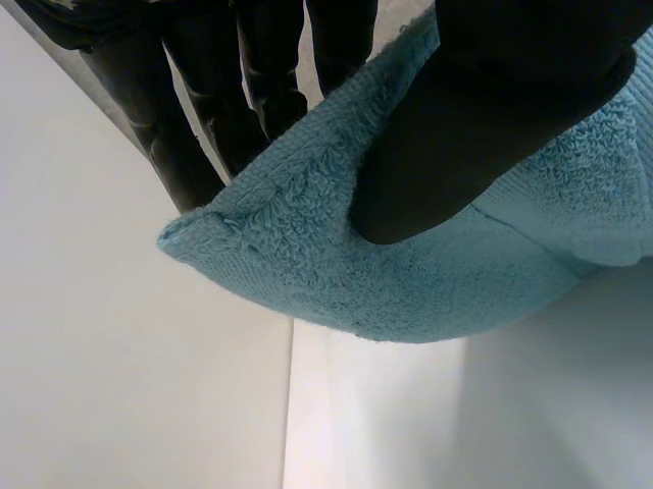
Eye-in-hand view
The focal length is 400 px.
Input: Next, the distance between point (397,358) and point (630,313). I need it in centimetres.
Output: Somewhere around 19.0 cm.
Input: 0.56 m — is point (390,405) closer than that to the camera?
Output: Yes
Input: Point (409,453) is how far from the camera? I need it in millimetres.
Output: About 278 mm.
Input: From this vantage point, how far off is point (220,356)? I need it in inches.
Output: Approximately 16.9 in.
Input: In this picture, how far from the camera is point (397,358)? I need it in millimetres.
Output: I'd say 373 mm.
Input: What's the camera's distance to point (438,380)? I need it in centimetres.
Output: Roughly 31.2 cm from the viewpoint.
